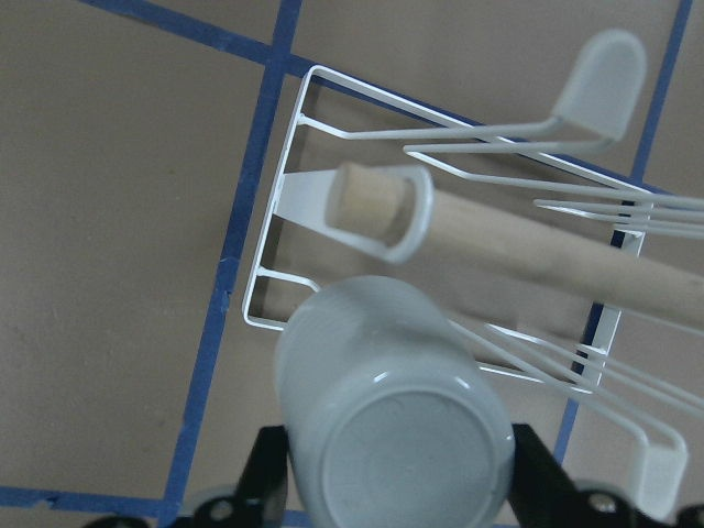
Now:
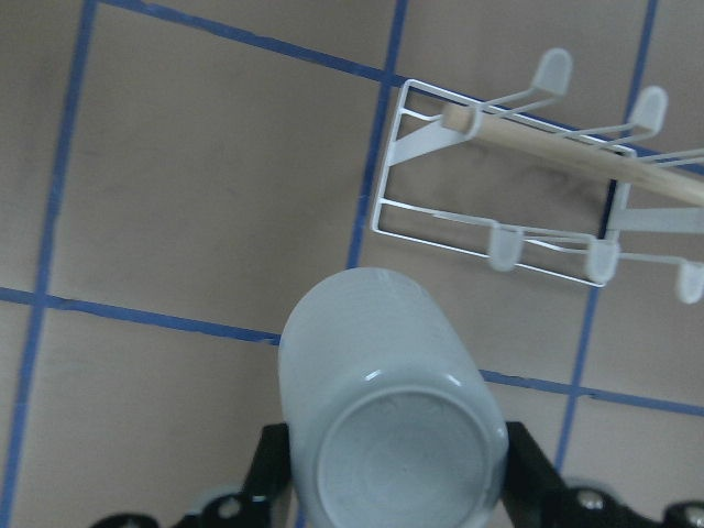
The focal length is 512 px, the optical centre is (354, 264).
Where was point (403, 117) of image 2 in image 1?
[301, 129]
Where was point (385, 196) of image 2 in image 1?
[265, 263]
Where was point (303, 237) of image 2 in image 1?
[116, 328]
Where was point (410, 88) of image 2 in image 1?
[317, 80]
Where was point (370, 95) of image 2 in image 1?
[246, 86]
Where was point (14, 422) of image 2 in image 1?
out of view
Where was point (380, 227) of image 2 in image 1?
[253, 311]
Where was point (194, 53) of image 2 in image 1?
out of view
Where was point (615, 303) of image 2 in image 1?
[604, 414]
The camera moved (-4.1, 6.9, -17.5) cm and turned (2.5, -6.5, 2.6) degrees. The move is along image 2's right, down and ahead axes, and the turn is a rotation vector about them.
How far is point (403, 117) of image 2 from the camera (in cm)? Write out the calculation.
Same point in image 1: (301, 129)
Lens distortion: small
With the camera's turn undone = (301, 129) rotated by (-2.5, 6.5, -2.6) degrees = (354, 155)
Disparity in x = 354 - 403 = -49 px
Pixels from centre = 354 - 354 = 0 px
Depth = (focal length * move right - pixels from centre * move ahead) / disparity = (512 * (-4.1) - 0 * (-17.5)) / (-49) = (-2099.2 - 0) / (-49) = -2099.2 / (-49) = 42.8 cm
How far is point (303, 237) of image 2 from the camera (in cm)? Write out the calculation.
Same point in image 1: (116, 328)
Lens distortion: small
With the camera's turn undone = (116, 328) rotated by (-2.5, 6.5, -2.6) degrees = (186, 357)
Disparity in y = 357 - 237 = 120 px
Pixels from centre = 357 - 264 = 93 px
Depth = (focal length * move down - pixels from centre * move ahead) / disparity = (512 * 6.9 - 93 * (-17.5)) / 120 = (3532.8 - (-1627.5)) / 120 = 5160.3 / 120 = 43.0 cm
